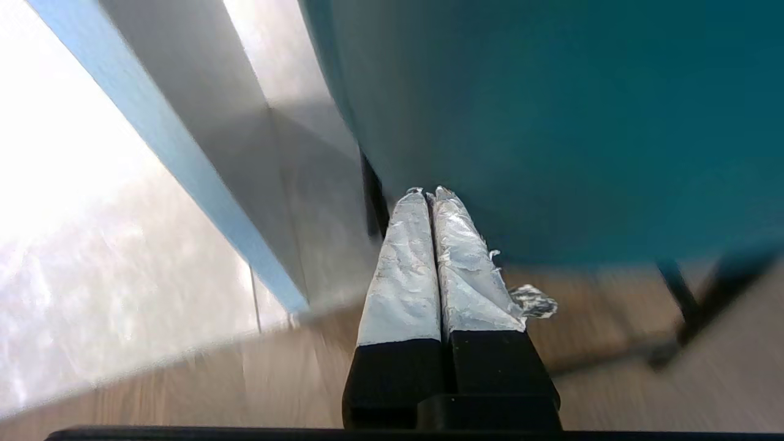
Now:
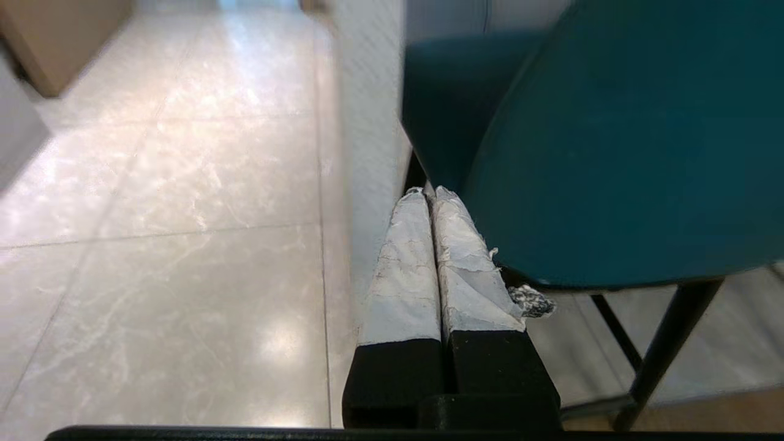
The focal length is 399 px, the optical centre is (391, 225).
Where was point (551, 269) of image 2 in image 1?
moved
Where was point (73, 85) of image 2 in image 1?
out of view
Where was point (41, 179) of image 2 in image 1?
out of view
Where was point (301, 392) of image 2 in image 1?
[224, 284]
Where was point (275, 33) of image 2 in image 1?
out of view
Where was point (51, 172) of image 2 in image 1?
out of view
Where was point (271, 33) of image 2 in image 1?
out of view
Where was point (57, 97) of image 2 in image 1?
out of view
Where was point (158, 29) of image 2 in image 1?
out of view
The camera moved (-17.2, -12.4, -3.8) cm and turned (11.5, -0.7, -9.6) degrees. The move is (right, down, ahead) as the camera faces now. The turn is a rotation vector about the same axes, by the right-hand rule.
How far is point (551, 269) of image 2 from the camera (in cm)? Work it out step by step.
Match in image 1: it moved, so can't triangulate
Estimated depth ~ 32.3 cm
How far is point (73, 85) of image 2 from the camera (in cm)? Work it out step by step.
Match in image 1: out of view, so can't triangulate
Estimated depth ~ 166.0 cm
